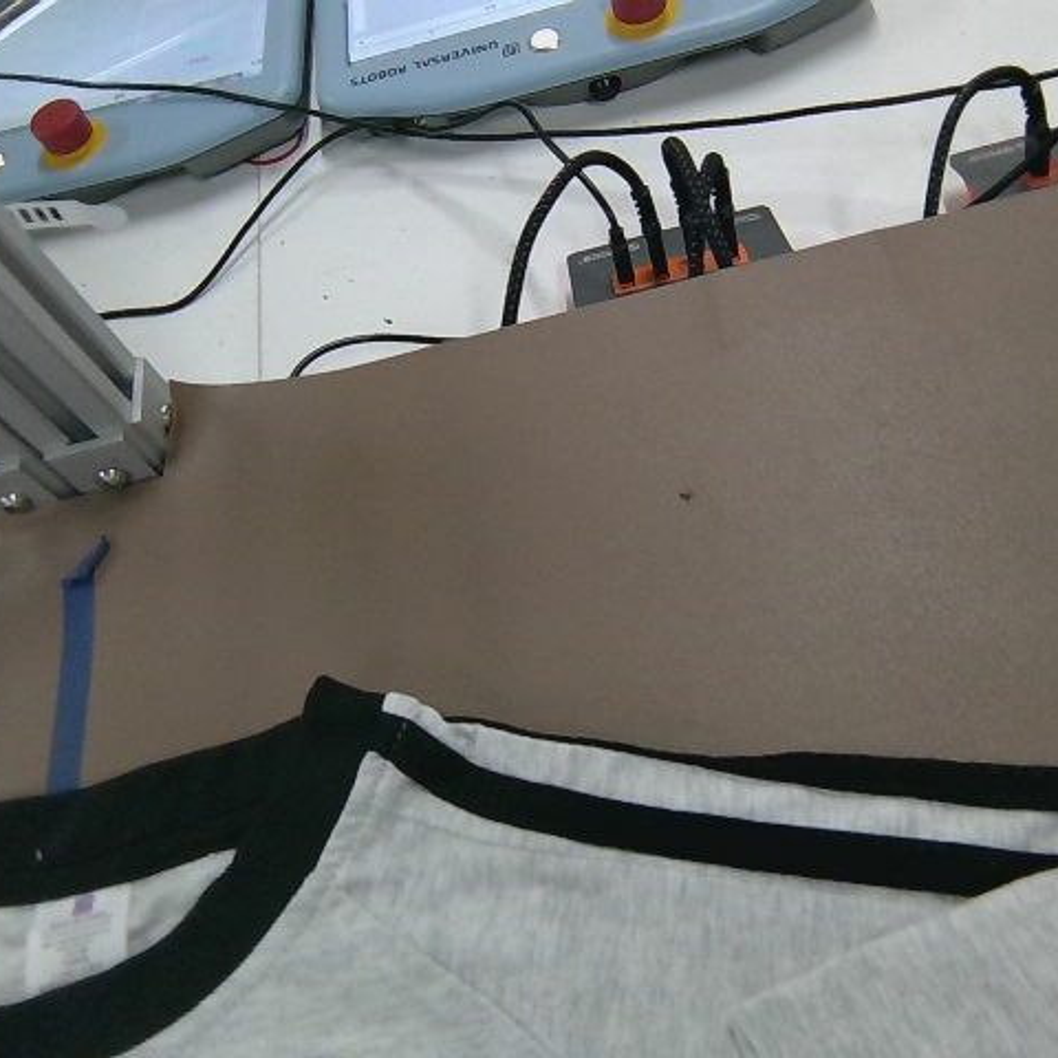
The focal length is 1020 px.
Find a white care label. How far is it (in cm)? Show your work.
Location: (76, 942)
Edges: (27, 952), (127, 927)
Span in pixels = √((127 − 27)² + (952 − 927)²) = 103 px
Actual span ≈ 2.7 cm
Depth = focal length × actual span ÷ span in pixels = 1020 × 2.7 ÷ 103 = 26.7 cm
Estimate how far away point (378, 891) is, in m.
0.249
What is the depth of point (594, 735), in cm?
26.2
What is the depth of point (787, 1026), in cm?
21.6
